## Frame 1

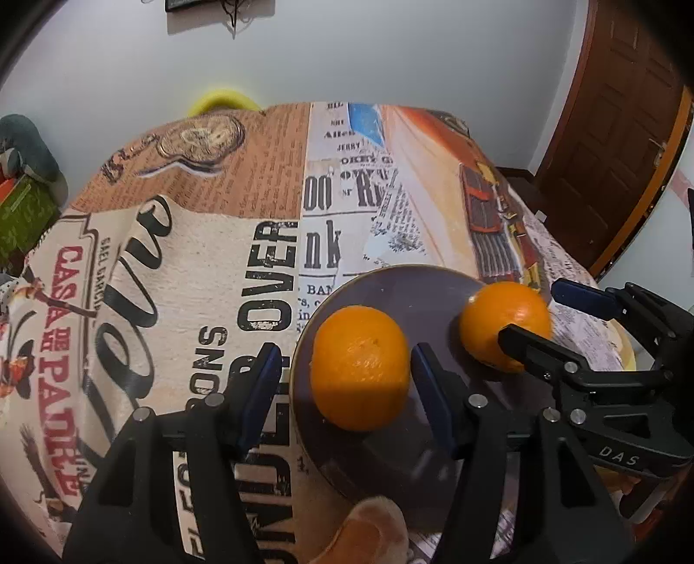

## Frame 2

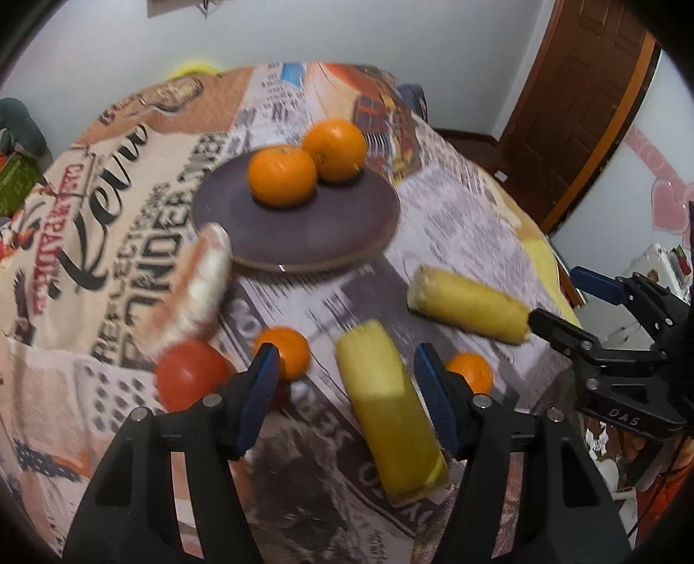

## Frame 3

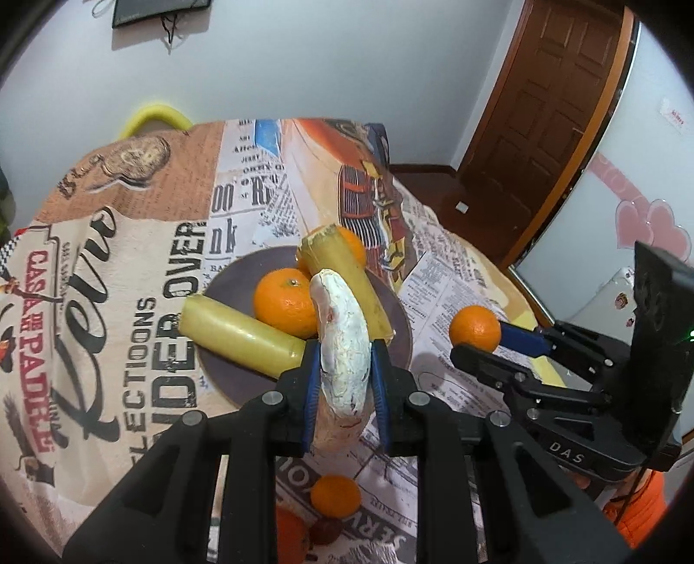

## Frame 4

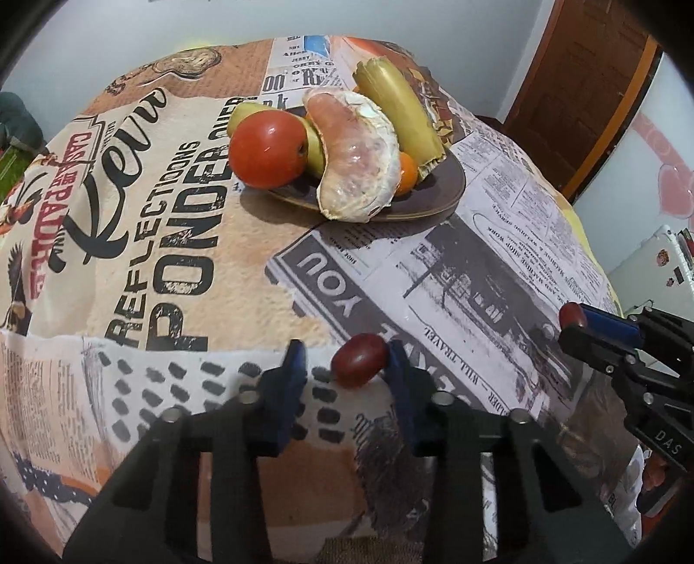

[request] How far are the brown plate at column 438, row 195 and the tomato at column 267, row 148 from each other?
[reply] about 130 millimetres
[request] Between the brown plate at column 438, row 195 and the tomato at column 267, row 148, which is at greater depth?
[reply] the brown plate
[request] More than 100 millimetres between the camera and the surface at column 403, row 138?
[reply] yes
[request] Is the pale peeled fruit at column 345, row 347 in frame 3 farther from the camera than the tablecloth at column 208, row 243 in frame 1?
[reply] no
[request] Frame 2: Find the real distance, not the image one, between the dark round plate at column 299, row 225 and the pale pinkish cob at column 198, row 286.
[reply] about 109 millimetres
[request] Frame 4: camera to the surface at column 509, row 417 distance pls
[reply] about 64 millimetres
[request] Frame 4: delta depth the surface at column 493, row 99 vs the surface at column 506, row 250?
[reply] about 1292 millimetres
